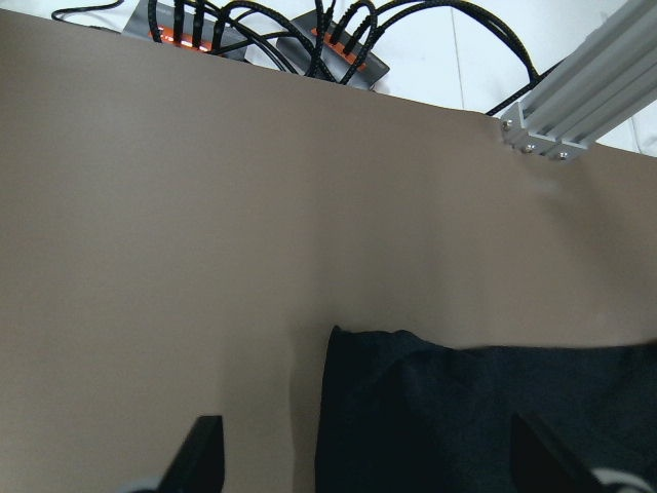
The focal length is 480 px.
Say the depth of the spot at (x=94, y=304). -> 23.4 cm
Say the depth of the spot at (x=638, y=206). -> 39.9 cm
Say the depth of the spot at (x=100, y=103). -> 27.5 cm
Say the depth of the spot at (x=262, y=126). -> 30.5 cm
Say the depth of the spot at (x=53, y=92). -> 26.8 cm
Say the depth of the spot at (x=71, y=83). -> 27.3 cm
